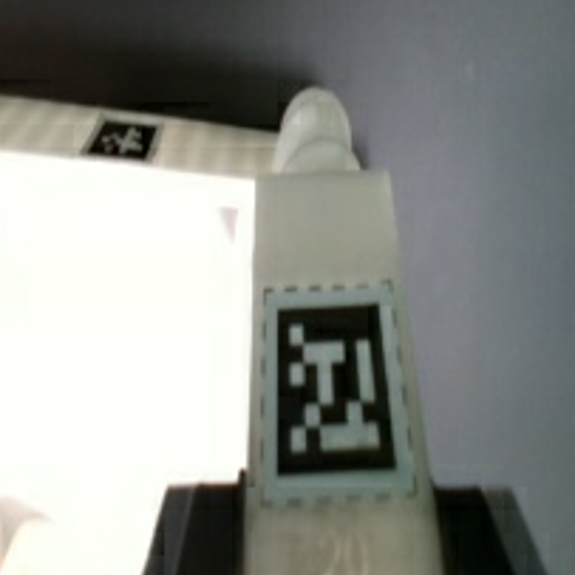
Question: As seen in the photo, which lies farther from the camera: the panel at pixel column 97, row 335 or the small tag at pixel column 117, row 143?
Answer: the panel

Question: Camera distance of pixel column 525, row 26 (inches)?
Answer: around 6.9 in

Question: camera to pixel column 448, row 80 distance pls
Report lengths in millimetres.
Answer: around 180 mm

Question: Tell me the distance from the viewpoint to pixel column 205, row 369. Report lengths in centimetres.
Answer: around 21.3 cm

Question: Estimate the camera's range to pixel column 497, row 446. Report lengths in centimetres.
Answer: around 23.6 cm

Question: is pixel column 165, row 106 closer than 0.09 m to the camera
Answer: no

